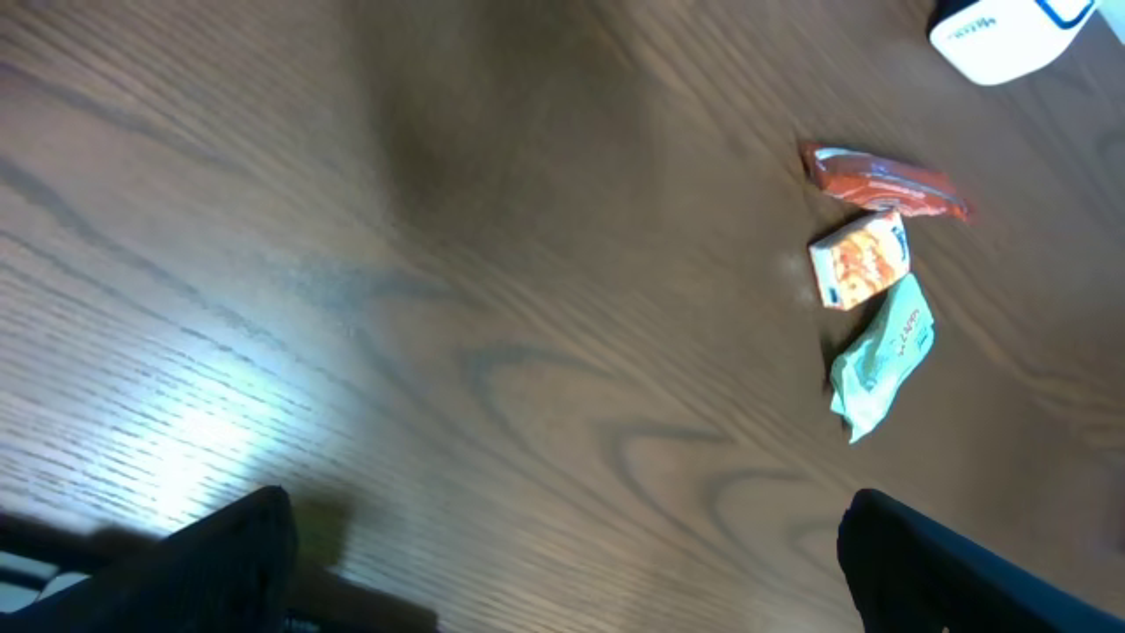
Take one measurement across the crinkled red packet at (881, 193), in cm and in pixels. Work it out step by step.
Real size: about 3.8 cm
Opposite edges: (877, 212), (890, 161)
Size in pixels = sqrt((890 - 877)^2 + (212 - 161)^2) = 53 px
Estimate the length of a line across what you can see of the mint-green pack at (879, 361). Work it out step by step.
Real size: about 11.2 cm
Opposite edges: (839, 414), (925, 303)
Size in pixels = sqrt((925 - 839)^2 + (414 - 303)^2) = 140 px
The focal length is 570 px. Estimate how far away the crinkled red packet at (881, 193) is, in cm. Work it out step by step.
Distance from the camera = focal length * real size / size in pixels = 570 * 3.8 / 53 = 40.9 cm
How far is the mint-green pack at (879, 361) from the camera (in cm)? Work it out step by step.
Distance from the camera = focal length * real size / size in pixels = 570 * 11.2 / 140 = 45.6 cm
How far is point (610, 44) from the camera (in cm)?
36.4
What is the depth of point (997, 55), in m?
0.45
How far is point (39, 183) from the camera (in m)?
0.27
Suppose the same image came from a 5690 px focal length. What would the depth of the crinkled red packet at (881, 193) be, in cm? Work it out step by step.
Distance from the camera = focal length * real size / size in pixels = 5690 * 3.8 / 53 = 408.0 cm
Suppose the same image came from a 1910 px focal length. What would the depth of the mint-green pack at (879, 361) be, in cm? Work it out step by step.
Distance from the camera = focal length * real size / size in pixels = 1910 * 11.2 / 140 = 152.8 cm
